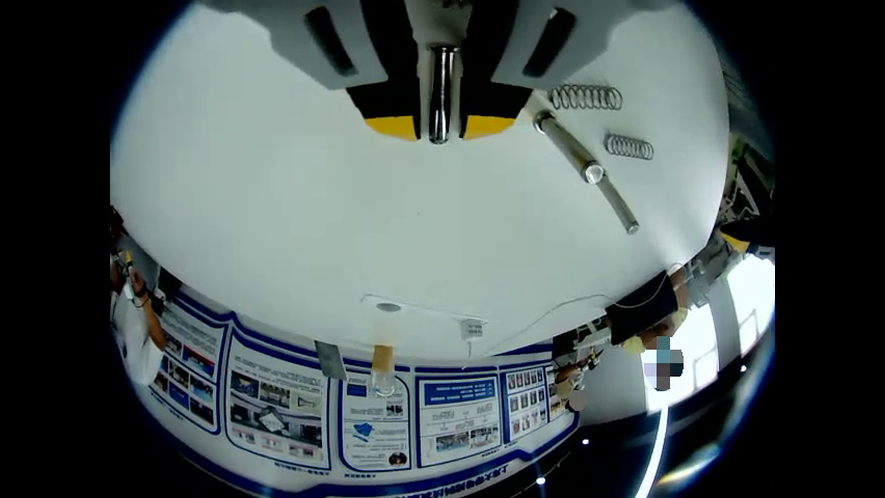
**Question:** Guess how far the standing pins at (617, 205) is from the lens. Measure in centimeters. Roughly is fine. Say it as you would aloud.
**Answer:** Twelve centimetres.

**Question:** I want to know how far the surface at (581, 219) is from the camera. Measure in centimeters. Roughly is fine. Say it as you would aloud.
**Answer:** Nineteen centimetres.

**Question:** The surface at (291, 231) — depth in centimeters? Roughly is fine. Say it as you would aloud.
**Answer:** Nineteen centimetres.

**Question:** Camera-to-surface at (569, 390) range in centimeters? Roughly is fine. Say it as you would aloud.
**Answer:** One hundred fifty-two centimetres.

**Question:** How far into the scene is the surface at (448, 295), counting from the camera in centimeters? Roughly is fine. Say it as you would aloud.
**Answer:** Thirty-one centimetres.

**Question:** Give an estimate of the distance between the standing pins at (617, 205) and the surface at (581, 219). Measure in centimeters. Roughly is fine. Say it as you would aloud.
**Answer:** Seven centimetres.

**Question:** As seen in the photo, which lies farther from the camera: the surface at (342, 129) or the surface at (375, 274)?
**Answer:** The surface at (375, 274).

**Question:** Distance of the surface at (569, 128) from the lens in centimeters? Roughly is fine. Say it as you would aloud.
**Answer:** Eleven centimetres.

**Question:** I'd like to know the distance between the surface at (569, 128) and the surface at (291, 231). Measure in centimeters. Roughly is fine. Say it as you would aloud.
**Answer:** Twenty-six centimetres.

